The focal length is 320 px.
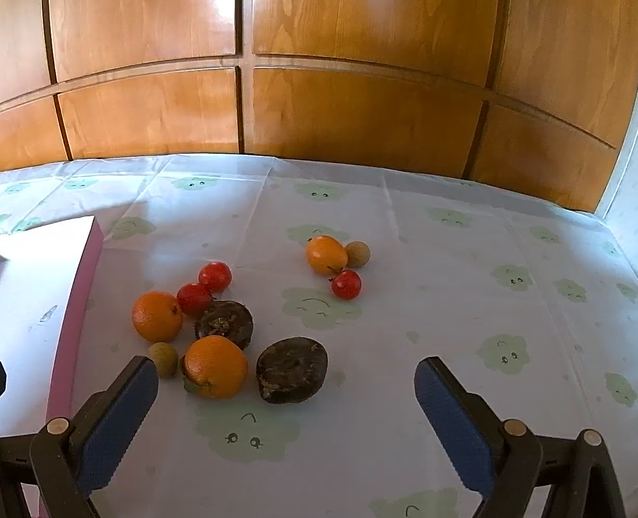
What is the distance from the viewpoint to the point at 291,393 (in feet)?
0.60

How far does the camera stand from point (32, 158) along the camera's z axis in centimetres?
46.6

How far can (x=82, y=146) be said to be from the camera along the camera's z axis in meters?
0.47

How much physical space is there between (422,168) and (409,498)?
47.3 centimetres

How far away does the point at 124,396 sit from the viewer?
7.4cm

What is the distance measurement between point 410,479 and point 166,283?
0.25 m

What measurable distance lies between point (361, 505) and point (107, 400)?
0.520 feet

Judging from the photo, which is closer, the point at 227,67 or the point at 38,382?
the point at 38,382

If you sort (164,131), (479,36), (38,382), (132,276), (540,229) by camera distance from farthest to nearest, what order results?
1. (164,131)
2. (540,229)
3. (479,36)
4. (132,276)
5. (38,382)

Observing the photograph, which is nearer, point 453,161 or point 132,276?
point 132,276

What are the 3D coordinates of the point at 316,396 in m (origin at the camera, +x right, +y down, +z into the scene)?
(-0.001, 0.094, 0.205)

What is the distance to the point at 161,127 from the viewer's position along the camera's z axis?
460 millimetres

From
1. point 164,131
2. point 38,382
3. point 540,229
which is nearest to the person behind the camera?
point 38,382

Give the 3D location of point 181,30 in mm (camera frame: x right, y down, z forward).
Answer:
(-192, -342, 354)

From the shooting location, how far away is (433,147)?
1.566ft

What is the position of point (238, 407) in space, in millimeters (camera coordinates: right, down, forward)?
(-51, 98, 191)

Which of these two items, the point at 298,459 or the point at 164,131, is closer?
the point at 298,459

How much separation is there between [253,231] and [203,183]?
129 mm

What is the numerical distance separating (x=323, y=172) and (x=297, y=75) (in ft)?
0.50

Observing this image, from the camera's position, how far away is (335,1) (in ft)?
1.11

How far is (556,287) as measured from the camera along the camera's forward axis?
0.33m

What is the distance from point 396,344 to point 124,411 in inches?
8.35

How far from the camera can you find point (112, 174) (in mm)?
410
